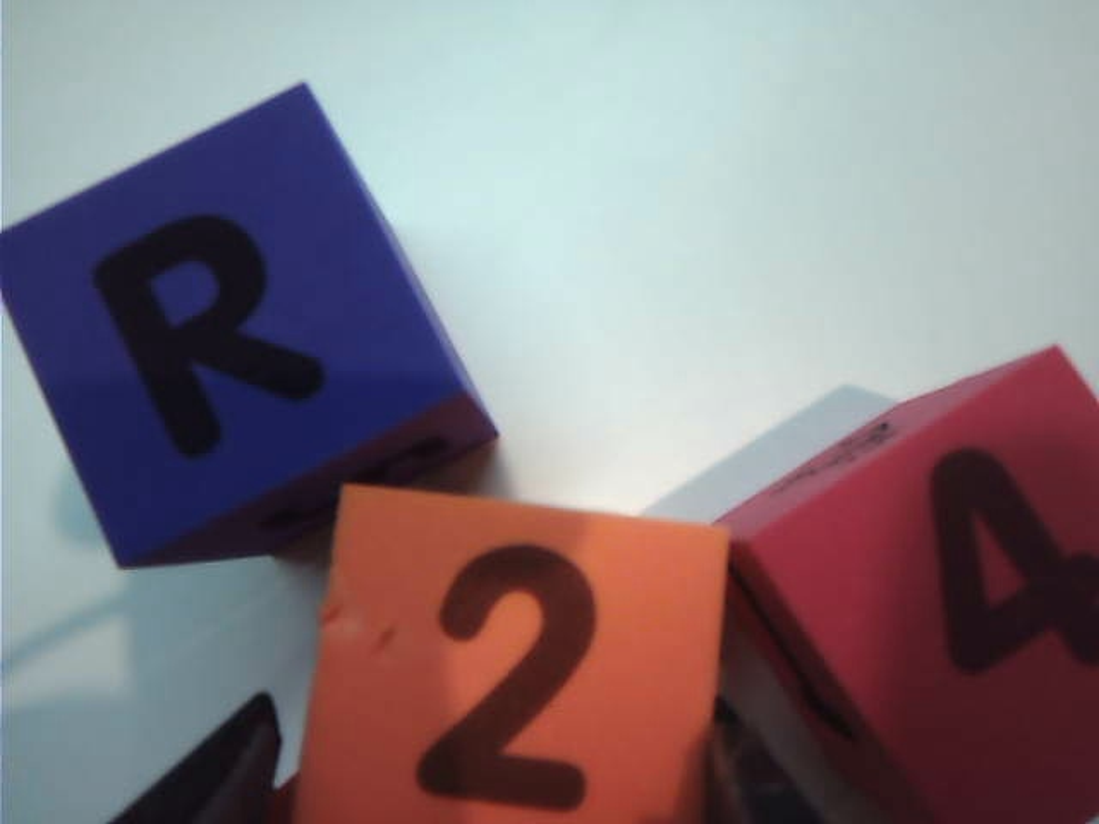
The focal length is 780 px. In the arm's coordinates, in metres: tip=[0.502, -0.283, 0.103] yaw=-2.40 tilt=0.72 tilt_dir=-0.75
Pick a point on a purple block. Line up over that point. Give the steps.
Purple block: at (242, 352)
Going straight down, the gripper lands at: (489, 724)
Error right in the picture ≈ -0.035 m
Error up in the picture ≈ 0.047 m
Picture right, in the arm's axes = (cos(yaw), sin(yaw)) = (cos(-2.40), sin(-2.40)) = (-0.737, -0.675)
Picture up, in the arm's axes = (-sin(yaw), cos(yaw)) = (0.675, -0.737)
Move = error right × picture right + error up × picture up = -0.035 × (-0.737, -0.675) + 0.047 × (0.675, -0.737) = (0.058, -0.011) m
Target = tip + move = (0.502, -0.283) + (0.058, -0.011) = (0.560, -0.294) m
Length of the move = √(0.058² + (-0.011)²) = 0.059 m
Lined up before the move (within 0.02 m)? 0.059 ≥ 0.02, so no
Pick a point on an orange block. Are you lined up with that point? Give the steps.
Orange block: at (517, 668)
Going straight down, the gripper lands at: (489, 724)
Error right in the picture ≈ 0.003 m
Error up in the picture ≈ 0.007 m
Picture right, in the arm's axes = (cos(yaw), sin(yaw)) = (cos(-2.40), sin(-2.40)) = (-0.737, -0.675)
Picture up, in the arm's axes = (-sin(yaw), cos(yaw)) = (0.675, -0.737)
Move = error right × picture right + error up × picture up = 0.003 × (-0.737, -0.675) + 0.007 × (0.675, -0.737) = (0.003, -0.007) m
Target = tip + move = (0.502, -0.283) + (0.003, -0.007) = (0.505, -0.290) m
Length of the move = √(0.003² + (-0.007)²) = 0.008 m
Lined up (within 0.02 m)? 0.008 < 0.02, so yes
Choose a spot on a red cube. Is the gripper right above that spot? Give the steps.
Red cube: at (917, 567)
Going straight down, the gripper lands at: (489, 724)
Error right in the picture ≈ 0.054 m
Error up in the picture ≈ 0.020 m
Picture right, in the arm's axes = (cos(yaw), sin(yaw)) = (cos(-2.40), sin(-2.40)) = (-0.737, -0.675)
Picture up, in the arm's axes = (-sin(yaw), cos(yaw)) = (0.675, -0.737)
Move = error right × picture right + error up × picture up = 0.054 × (-0.737, -0.675) + 0.020 × (0.675, -0.737) = (-0.026, -0.051) m
Target = tip + move = (0.502, -0.283) + (-0.026, -0.051) = (0.476, -0.334) m
Length of the move = √((-0.026)² + (-0.051)²) = 0.057 m
Lined up (within 0.02 m)? 0.057 ≥ 0.02, so no
